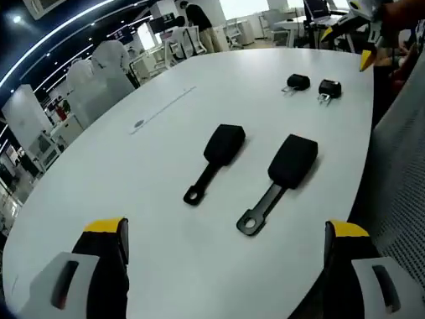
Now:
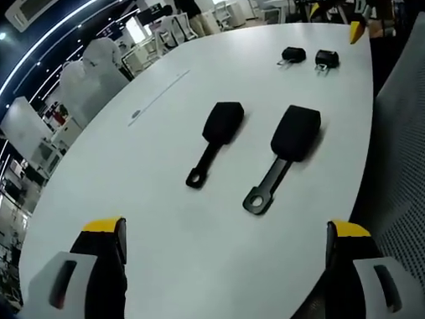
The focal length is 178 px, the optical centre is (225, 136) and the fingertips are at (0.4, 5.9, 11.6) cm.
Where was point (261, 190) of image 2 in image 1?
[255, 213]
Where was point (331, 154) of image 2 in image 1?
[325, 183]
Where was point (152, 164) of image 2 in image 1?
[151, 177]
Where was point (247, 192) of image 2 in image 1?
[242, 214]
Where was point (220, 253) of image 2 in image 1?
[211, 269]
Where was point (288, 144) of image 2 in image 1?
[285, 172]
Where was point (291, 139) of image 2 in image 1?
[287, 167]
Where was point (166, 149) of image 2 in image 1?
[166, 163]
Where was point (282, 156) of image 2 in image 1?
[277, 182]
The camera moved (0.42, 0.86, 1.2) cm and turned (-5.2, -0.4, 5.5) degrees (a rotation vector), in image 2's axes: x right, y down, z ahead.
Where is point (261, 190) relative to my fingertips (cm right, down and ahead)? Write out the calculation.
Same point in image 1: (255, 213)
Lens distortion: small
Corrected for the turn = (255, 213) rotated by (5.2, 0.4, -5.5) degrees = (262, 191)
Shift in x = 262 - 261 = 1 px, too small to triangulate
Depth ~ 20.1 cm
Right of the camera ~ 4.3 cm
Down from the camera ~ 6.5 cm
Offset = (right, down, depth) - fingertips = (4.3, 6.5, 20.1) - (0.4, 5.9, 11.6) = (3.9, 0.6, 8.5) cm
Between the fingers? no
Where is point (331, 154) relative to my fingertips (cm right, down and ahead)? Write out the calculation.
Same point in image 1: (325, 183)
Lens distortion: too large to triangulate
Depth ~ 20.0 cm
Right of the camera ~ 13.7 cm
Down from the camera ~ 2.4 cm
Offset = (right, down, depth) - fingertips = (13.7, 2.4, 20.0) - (0.4, 5.9, 11.6) = (13.3, -3.5, 8.4) cm
Between the fingers? no
